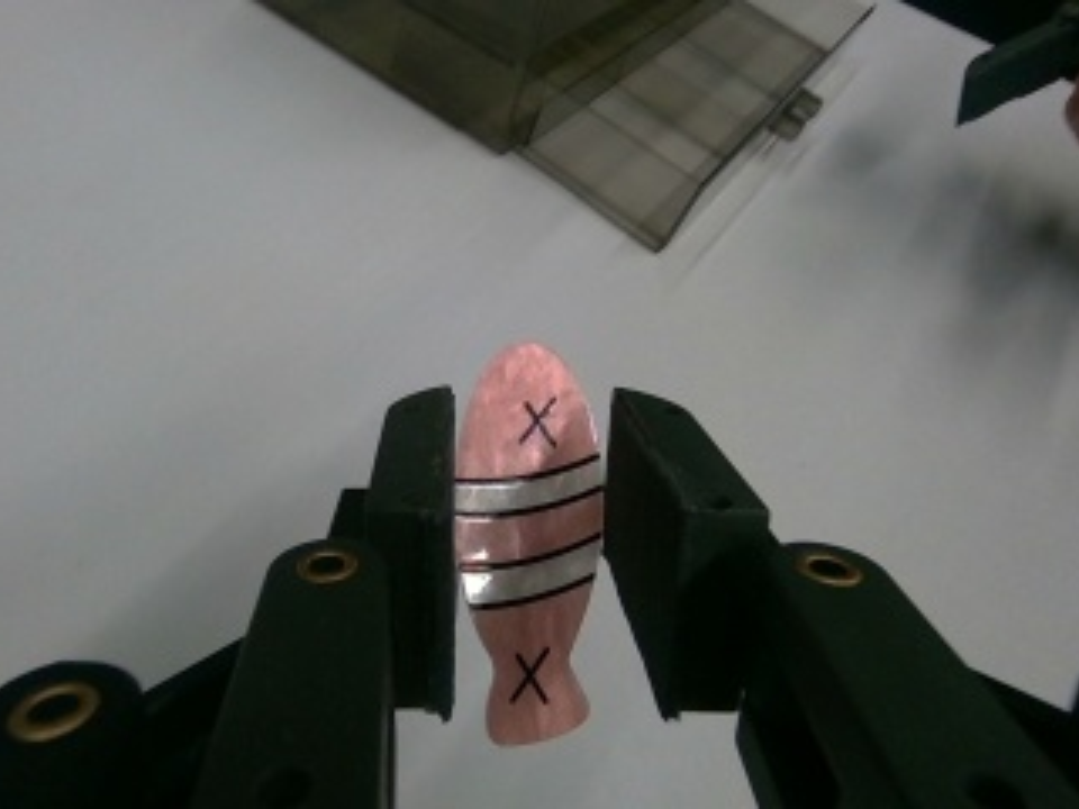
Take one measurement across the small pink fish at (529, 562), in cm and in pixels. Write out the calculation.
Actual size ≈ 5.4 cm
Edges: (529, 345), (529, 739)
Size in the image = 739 - 345 = 394 px
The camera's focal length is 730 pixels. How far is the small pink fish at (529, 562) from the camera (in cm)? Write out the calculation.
Depth = focal length · actual size / size in the image = 730 · 5.4 / 394 = 10.0 cm
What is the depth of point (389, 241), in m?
0.239
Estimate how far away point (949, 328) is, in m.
0.280
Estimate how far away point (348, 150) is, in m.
0.260
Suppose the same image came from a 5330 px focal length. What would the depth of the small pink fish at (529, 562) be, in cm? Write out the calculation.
Depth = focal length · actual size / size in the image = 5330 · 5.4 / 394 = 73.1 cm
